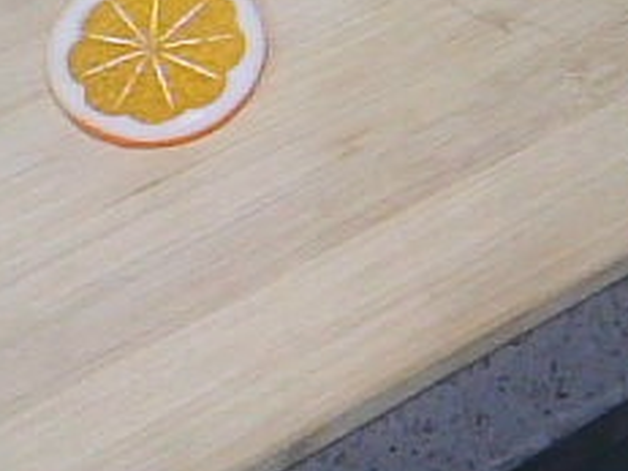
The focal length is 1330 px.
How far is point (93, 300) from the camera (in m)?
0.312
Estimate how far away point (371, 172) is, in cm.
33.0
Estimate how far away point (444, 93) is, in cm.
34.3
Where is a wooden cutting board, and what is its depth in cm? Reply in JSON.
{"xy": [542, 69], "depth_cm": 34.6}
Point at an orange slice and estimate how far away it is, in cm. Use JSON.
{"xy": [161, 42], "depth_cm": 35.1}
